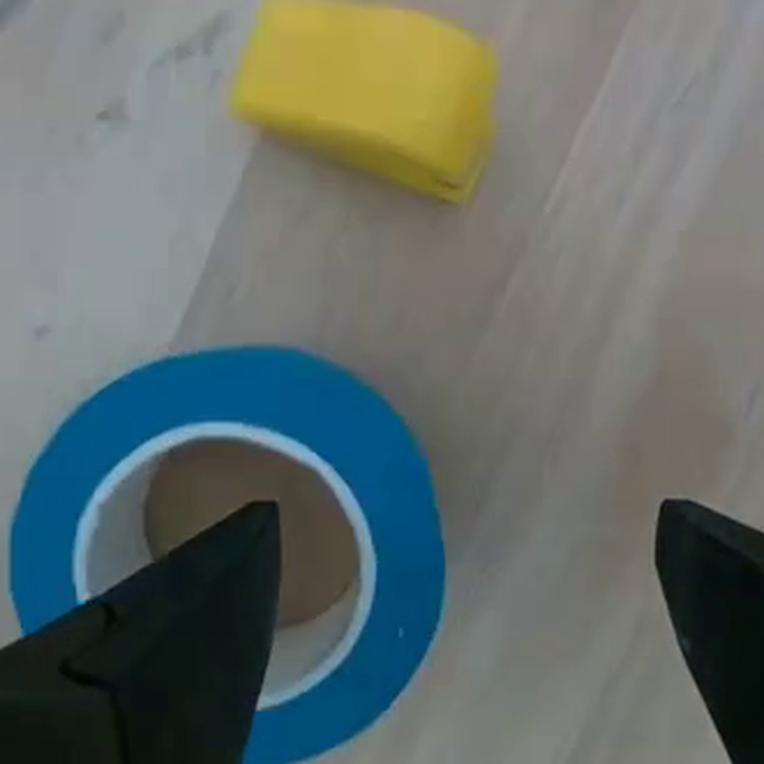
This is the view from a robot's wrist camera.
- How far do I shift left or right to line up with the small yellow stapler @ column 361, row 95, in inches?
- 0.6 inches left.
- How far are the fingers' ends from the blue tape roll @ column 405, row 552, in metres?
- roughly 0.013 metres
